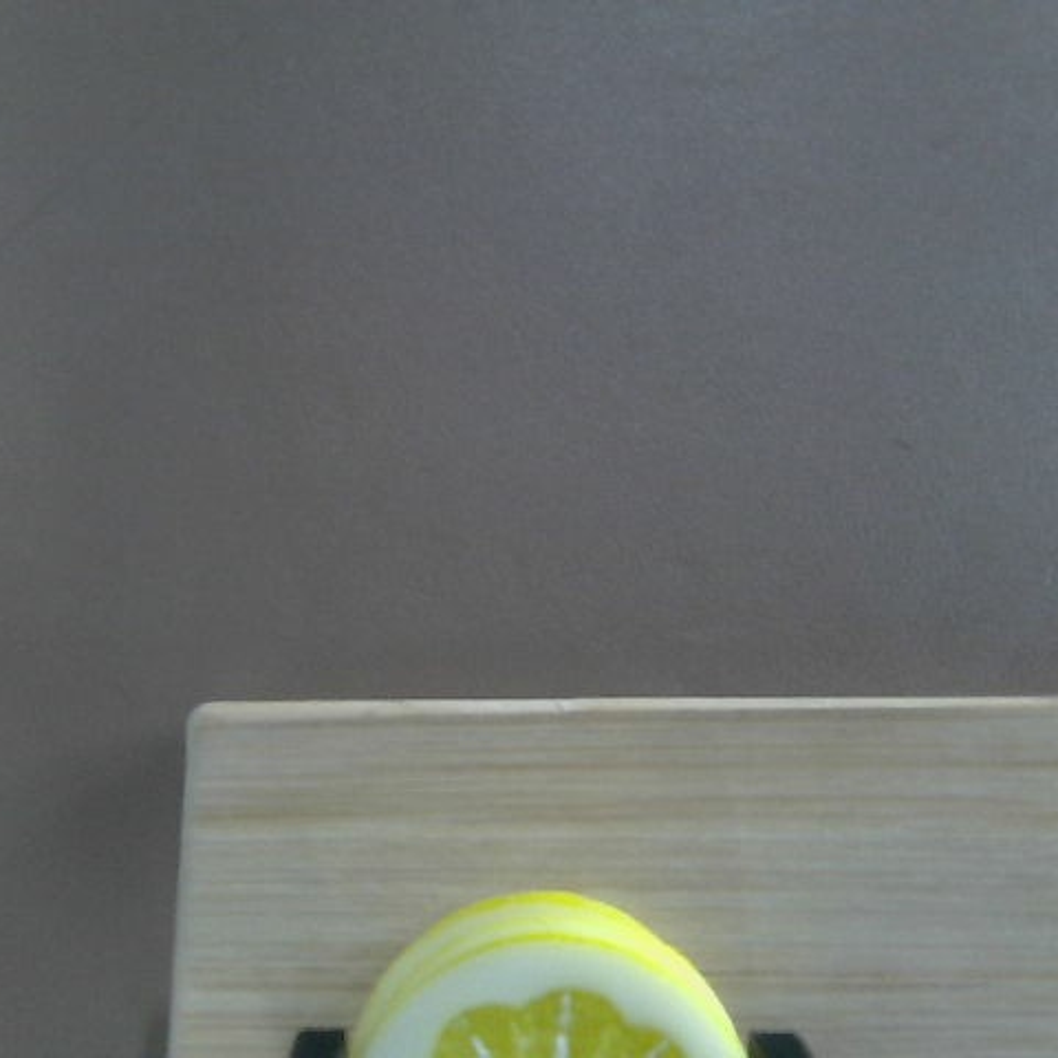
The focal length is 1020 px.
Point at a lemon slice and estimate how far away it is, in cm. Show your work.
Pixel: (543, 975)
Edges: (384, 975), (699, 975)
Size in pixels = 699 − 384 = 315 px
True size ≈ 4.7 cm
Depth = focal length × true size / size in pixels = 1020 × 4.7 / 315 = 15.2 cm
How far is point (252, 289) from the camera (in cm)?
21.2
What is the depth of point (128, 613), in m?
0.201
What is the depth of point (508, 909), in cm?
15.6
